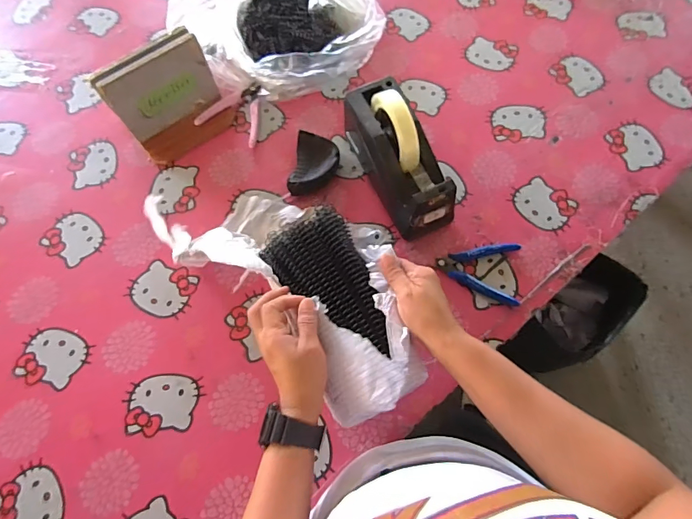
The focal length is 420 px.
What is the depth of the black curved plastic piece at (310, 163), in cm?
61.4
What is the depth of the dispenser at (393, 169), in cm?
55.7
